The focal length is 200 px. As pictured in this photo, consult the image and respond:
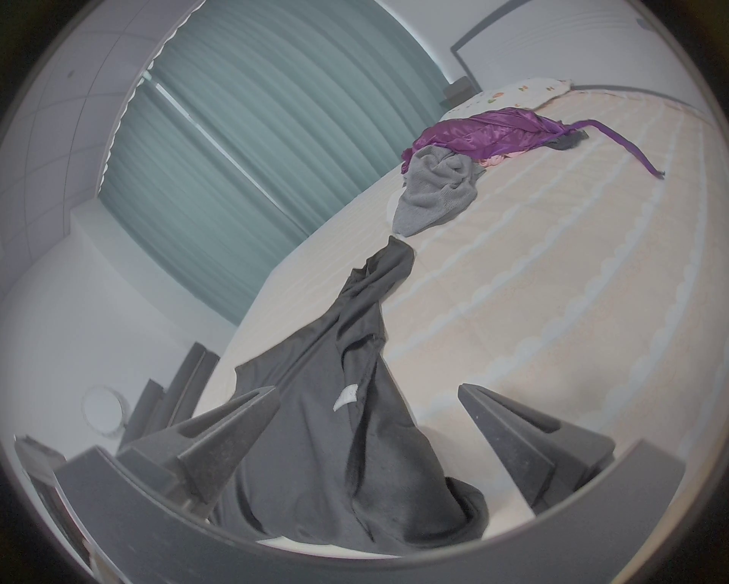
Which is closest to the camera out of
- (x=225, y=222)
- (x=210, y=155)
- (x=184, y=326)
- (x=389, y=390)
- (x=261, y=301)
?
(x=389, y=390)

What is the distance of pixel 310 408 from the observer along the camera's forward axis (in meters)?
0.23

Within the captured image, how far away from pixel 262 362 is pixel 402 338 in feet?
1.20

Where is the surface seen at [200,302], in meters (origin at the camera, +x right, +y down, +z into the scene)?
(-2.033, 0.126, 2.002)

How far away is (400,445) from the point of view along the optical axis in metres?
0.13

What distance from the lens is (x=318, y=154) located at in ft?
4.14

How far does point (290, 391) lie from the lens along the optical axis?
285 mm

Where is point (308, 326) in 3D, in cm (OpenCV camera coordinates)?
(-10.7, 6.7, 37.0)

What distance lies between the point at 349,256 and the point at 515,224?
1.249 ft

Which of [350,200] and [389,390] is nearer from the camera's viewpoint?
[389,390]

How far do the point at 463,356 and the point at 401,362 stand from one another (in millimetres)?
66

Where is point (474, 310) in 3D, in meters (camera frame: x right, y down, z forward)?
(0.114, 0.018, 0.186)

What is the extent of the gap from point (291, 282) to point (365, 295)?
562 mm

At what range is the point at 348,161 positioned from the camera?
51.72 inches

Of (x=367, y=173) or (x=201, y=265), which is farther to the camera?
(x=201, y=265)

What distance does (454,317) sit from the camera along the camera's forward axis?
19.7 centimetres

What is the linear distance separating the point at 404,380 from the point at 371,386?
1.40 inches

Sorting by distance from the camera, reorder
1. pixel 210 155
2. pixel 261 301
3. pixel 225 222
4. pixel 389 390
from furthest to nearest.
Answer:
pixel 225 222, pixel 210 155, pixel 261 301, pixel 389 390

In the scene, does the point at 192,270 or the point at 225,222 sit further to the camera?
the point at 192,270

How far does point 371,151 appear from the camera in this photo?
1.28m

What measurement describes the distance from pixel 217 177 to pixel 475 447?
80.63 inches

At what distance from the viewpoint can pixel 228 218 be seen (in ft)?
4.88

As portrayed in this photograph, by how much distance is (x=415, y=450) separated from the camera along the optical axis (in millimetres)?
124
